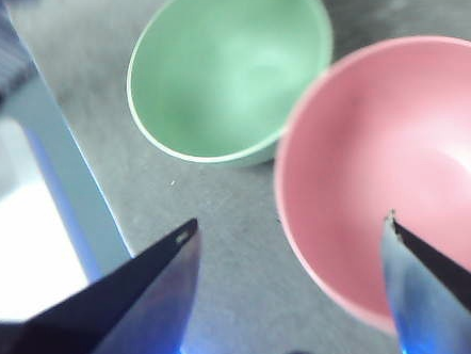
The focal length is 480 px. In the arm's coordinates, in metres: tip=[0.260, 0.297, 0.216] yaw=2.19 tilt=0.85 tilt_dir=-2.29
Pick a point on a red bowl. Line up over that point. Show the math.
Red bowl: at (438, 129)
Where the gripper would land: (349, 291)
Error right in the picture ≈ 0.057 m
Error up in the picture ≈ 0.107 m
Picture right, in the arm's axes = (cos(yaw), sin(yaw)) = (cos(2.19), sin(2.19)) = (-0.580, 0.814)
Picture up, in the arm's axes = (-sin(yaw), cos(yaw)) = (-0.814, -0.580)
Move = error right · picture right + error up · picture up = 0.057 · (-0.580, 0.814) + 0.107 · (-0.814, -0.580) = (-0.120, -0.016) m
New position = tip + move = (0.260, 0.297) + (-0.120, -0.016) = (0.140, 0.281) m
Length of the move = √((-0.120)² + (-0.016)²) = 0.121 m
Lined up to begin with (within 0.02 m)? 0.121 ≥ 0.02, so no
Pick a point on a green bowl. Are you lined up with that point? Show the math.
Green bowl: at (223, 64)
Where the gripper would land: (349, 291)
Error right in the picture ≈ -0.107 m
Error up in the picture ≈ 0.196 m
Picture right, in the arm's axes = (cos(yaw), sin(yaw)) = (cos(2.19), sin(2.19)) = (-0.580, 0.814)
Picture up, in the arm's axes = (-sin(yaw), cos(yaw)) = (-0.814, -0.580)
Move = error right · picture right + error up · picture up = -0.107 · (-0.580, 0.814) + 0.196 · (-0.814, -0.580) = (-0.097, -0.201) m
New position = tip + move = (0.260, 0.297) + (-0.097, -0.201) = (0.163, 0.096) m
Length of the move = √((-0.097)² + (-0.201)²) = 0.223 m
Lined up (within 0.02 m)? 0.223 ≥ 0.02, so no
